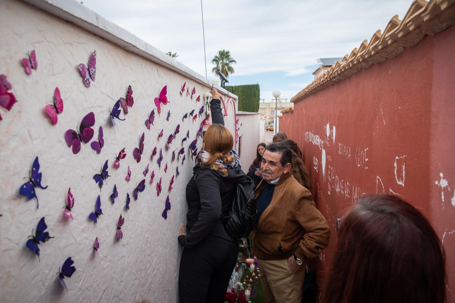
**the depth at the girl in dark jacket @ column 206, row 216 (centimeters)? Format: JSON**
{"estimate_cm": 219.7}

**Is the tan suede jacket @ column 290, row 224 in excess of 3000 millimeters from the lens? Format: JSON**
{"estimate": false}

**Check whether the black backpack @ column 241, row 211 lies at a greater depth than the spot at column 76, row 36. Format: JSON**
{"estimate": true}

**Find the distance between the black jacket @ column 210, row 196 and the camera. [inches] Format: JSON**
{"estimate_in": 87.5}

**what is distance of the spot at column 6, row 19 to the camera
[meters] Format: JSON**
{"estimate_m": 1.223}

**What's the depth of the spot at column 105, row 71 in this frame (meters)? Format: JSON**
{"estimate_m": 1.629}

